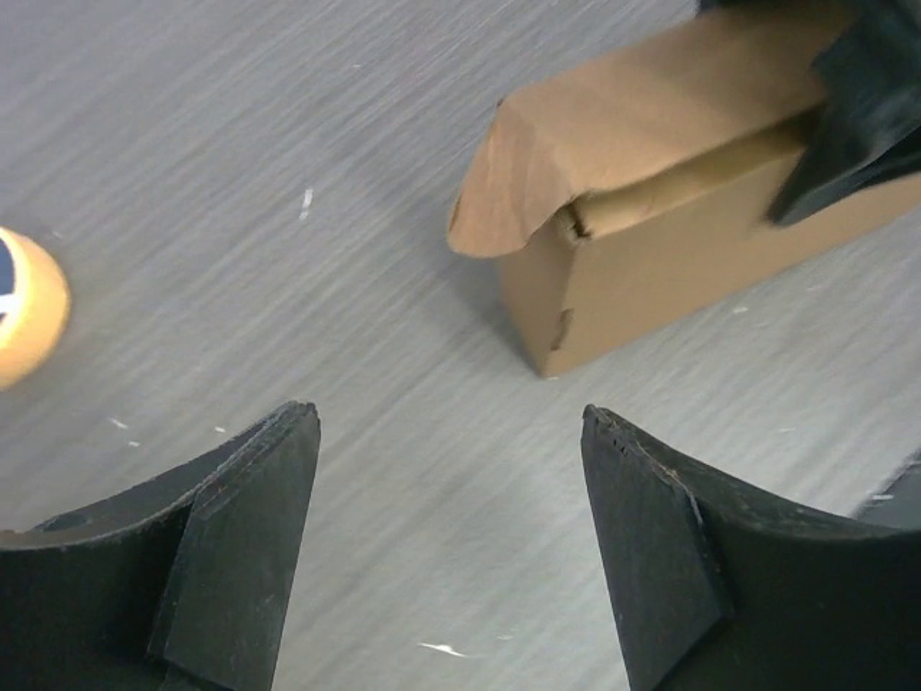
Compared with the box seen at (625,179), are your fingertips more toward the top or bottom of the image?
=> bottom
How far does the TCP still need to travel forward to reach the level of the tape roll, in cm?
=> ~17.0 cm
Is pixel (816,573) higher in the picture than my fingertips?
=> no
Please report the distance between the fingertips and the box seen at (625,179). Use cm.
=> ~8.4 cm
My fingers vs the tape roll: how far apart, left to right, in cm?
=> left 25.8 cm
